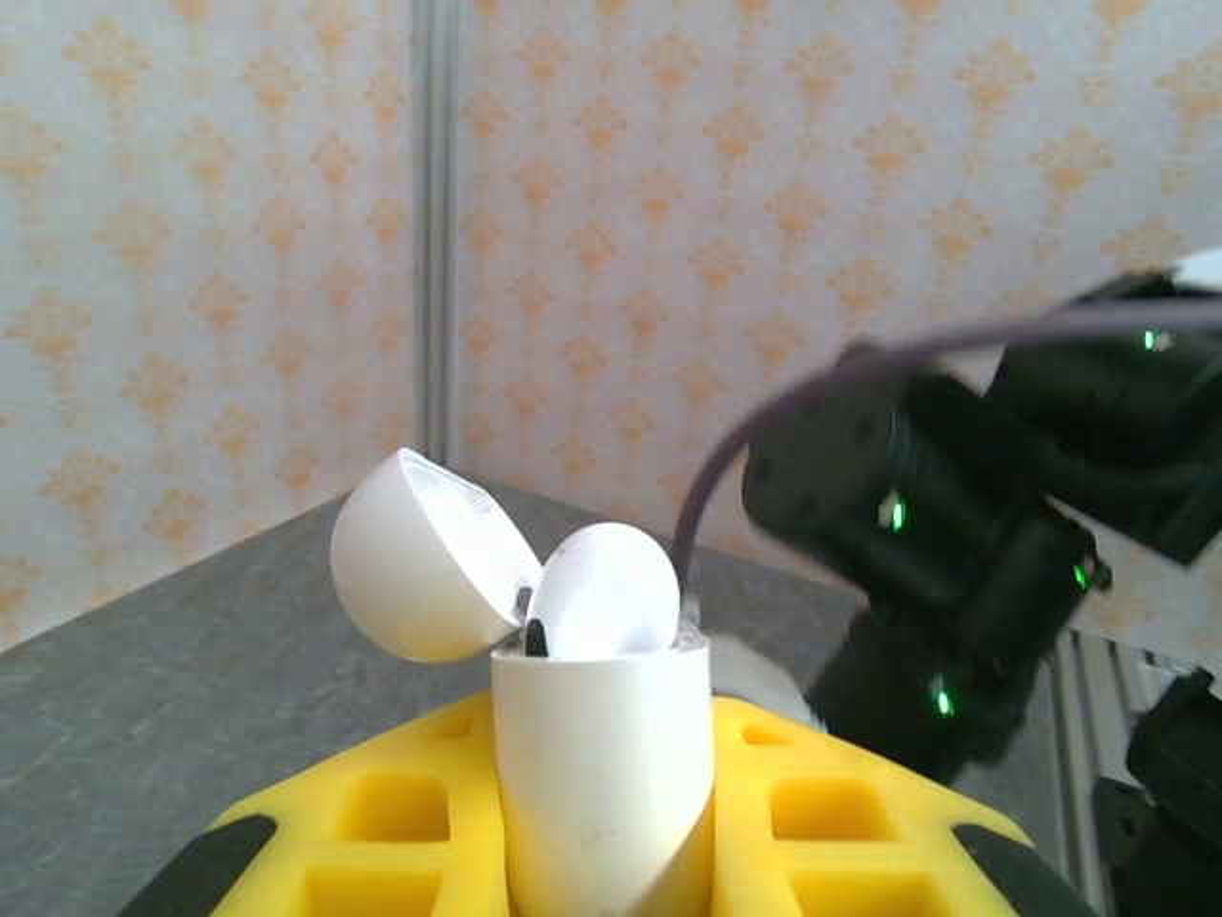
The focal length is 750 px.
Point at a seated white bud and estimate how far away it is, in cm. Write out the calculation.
Position in the image: (606, 589)
Opposite edges: (534, 594), (677, 585)
Span in the image = sqrt((677 - 534)**2 + (594 - 585)**2) = 143 px
Actual span ~ 1.4 cm
Depth = focal length * actual span / span in the image = 750 * 1.4 / 143 = 7.3 cm
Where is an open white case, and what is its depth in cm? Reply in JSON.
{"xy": [596, 765], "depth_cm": 6.2}
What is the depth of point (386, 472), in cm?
7.1
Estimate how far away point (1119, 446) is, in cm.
22.7
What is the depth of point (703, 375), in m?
0.795
